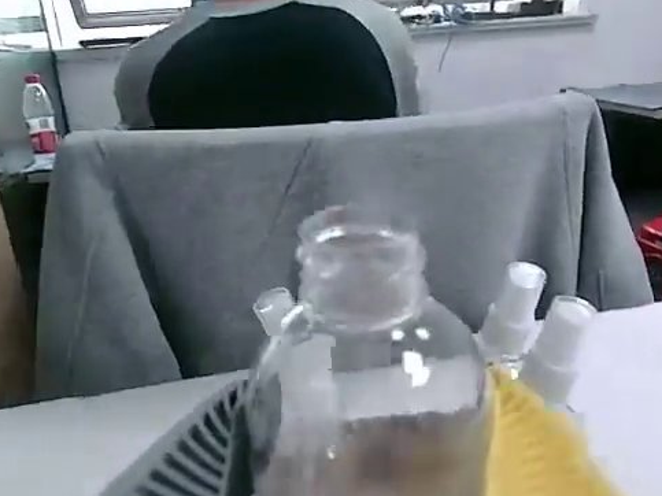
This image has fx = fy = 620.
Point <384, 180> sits 19 in from the camera.
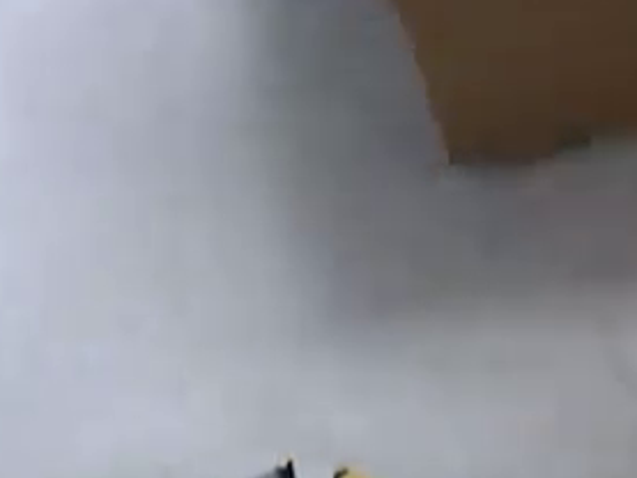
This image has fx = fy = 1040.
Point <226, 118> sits 9 in from the camera.
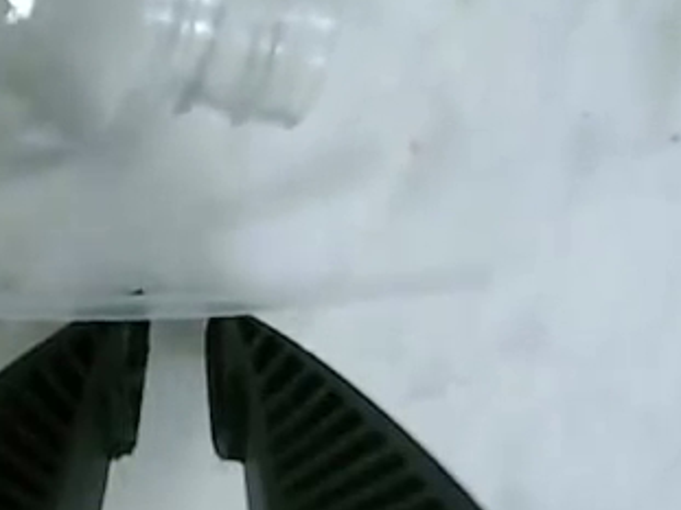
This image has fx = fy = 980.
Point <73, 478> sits 4 in from the camera.
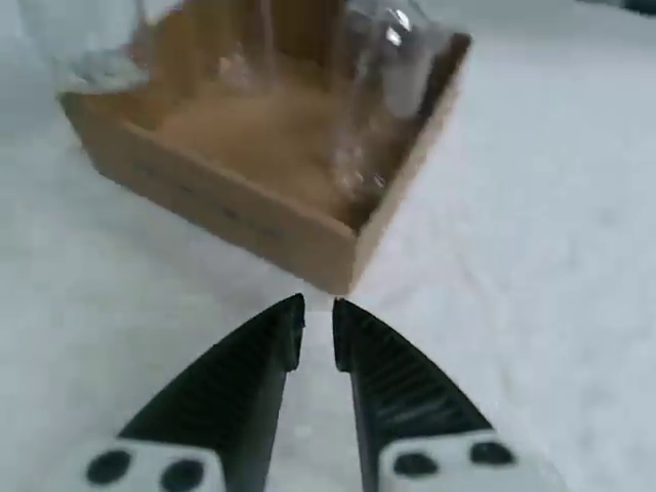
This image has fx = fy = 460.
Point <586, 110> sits 12 in from the camera.
